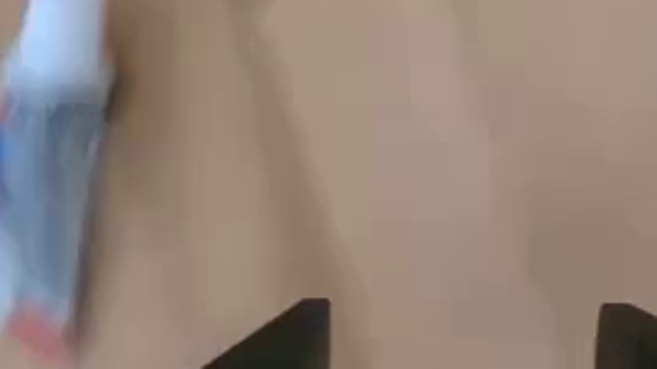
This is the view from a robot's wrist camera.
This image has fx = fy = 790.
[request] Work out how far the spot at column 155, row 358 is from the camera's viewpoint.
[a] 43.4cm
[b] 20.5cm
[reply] [b]
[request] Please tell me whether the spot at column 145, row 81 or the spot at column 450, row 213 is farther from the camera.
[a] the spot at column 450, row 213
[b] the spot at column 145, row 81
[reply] [b]
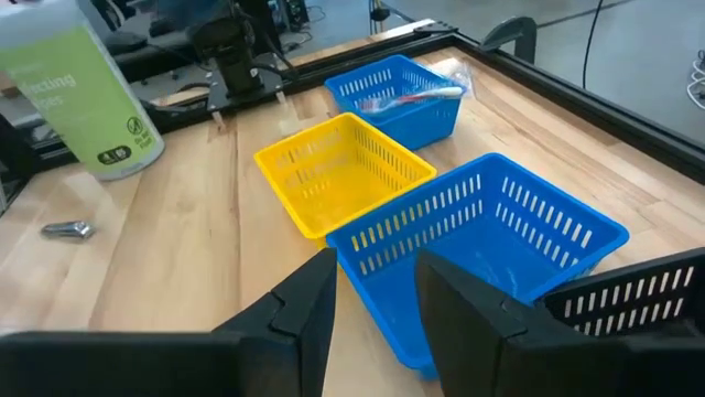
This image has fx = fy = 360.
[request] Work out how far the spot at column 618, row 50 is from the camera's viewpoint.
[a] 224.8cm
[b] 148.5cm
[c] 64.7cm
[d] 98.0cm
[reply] [a]
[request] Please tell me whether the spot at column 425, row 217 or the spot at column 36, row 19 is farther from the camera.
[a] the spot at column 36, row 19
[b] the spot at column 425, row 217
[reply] [a]
